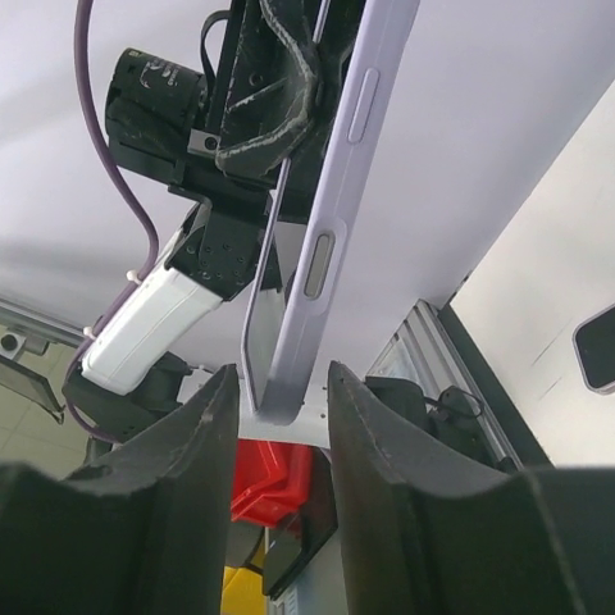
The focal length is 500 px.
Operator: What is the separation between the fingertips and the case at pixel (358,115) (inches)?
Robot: 2.9in
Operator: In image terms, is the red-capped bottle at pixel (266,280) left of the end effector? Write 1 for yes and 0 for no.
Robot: not in frame
